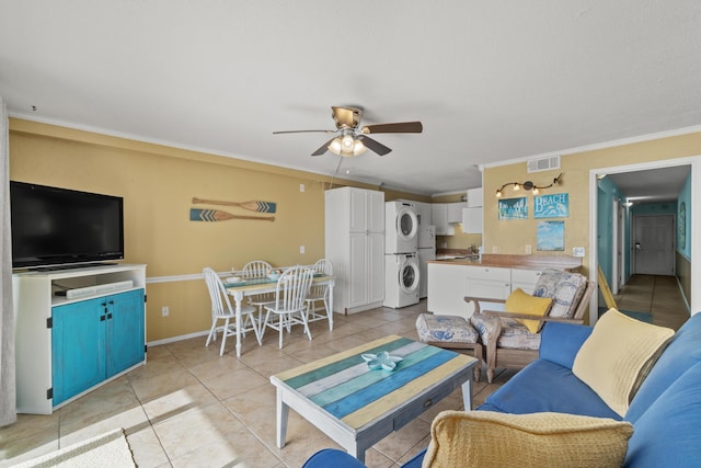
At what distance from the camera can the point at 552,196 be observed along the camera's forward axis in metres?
3.94

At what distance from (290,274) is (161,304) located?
158 centimetres

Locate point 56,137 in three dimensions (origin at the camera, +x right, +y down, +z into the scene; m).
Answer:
(-2.83, -0.93, 2.88)

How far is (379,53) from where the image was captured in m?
1.83

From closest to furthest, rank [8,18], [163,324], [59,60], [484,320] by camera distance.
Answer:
[8,18] < [59,60] < [484,320] < [163,324]

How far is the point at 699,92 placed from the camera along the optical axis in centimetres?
232

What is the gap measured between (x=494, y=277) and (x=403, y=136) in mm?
2285

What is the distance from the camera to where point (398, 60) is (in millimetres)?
1907

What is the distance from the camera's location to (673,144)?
3141 mm

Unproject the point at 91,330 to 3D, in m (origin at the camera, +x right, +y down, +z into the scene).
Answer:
(-2.18, 0.81, 2.51)

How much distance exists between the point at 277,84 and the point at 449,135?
1.96m

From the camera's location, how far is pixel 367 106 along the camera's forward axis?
8.43 ft

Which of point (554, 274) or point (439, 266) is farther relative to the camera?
point (439, 266)

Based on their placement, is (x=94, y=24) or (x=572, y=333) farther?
(x=572, y=333)

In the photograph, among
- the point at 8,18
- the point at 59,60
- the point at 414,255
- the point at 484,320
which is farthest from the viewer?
the point at 414,255

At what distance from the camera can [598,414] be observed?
1.39 meters

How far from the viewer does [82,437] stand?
1925 mm

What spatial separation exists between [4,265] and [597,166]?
571cm

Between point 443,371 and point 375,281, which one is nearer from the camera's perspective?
point 443,371

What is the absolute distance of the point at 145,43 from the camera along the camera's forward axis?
5.73ft

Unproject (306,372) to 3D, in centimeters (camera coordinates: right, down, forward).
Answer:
(-28, 86, 186)

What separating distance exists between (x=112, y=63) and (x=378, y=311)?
4.59m

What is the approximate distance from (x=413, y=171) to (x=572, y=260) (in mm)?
2546
